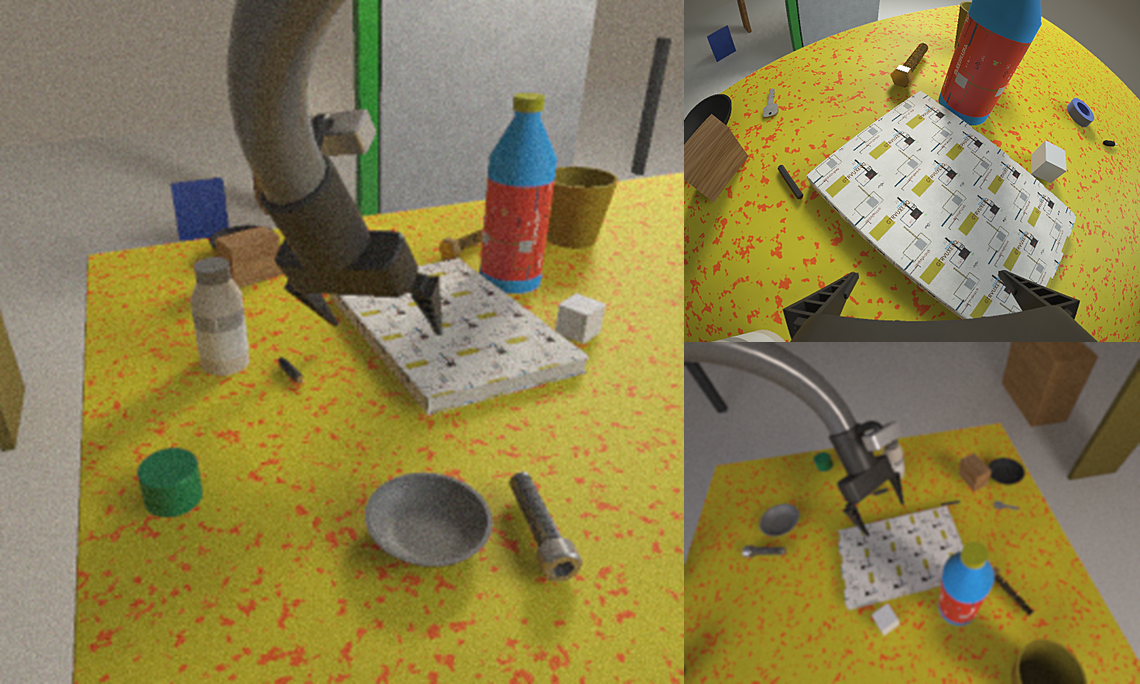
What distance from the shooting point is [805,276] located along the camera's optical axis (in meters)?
0.157

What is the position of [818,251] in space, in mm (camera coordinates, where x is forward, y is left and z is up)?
(169, 77, -66)

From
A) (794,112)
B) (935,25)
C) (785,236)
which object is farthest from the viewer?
(935,25)

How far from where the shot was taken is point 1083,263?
195 mm

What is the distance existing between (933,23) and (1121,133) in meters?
0.469

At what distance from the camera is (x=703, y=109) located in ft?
0.669

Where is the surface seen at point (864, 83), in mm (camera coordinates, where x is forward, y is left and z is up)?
(270, 60, 109)

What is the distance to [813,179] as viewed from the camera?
7.18 inches

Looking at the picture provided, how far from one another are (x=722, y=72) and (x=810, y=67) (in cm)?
195.9

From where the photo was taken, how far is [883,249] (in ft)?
0.541

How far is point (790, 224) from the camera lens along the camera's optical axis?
0.176 meters

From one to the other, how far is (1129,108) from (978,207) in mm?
665

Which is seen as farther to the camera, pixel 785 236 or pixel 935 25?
pixel 935 25

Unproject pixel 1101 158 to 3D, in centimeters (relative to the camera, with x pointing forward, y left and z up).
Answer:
(28.7, -31.3, 2.2)

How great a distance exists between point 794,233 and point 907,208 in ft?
0.327

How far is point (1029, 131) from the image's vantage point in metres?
0.277

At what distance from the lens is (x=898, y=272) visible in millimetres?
172

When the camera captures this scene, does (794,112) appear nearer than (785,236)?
No

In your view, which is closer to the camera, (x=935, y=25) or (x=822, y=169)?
(x=822, y=169)

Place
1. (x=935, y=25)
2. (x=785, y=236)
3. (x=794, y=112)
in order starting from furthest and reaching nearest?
(x=935, y=25) > (x=794, y=112) > (x=785, y=236)

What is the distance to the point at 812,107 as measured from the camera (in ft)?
0.789

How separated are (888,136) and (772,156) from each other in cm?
12.1

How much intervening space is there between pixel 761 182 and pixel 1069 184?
13.88 inches
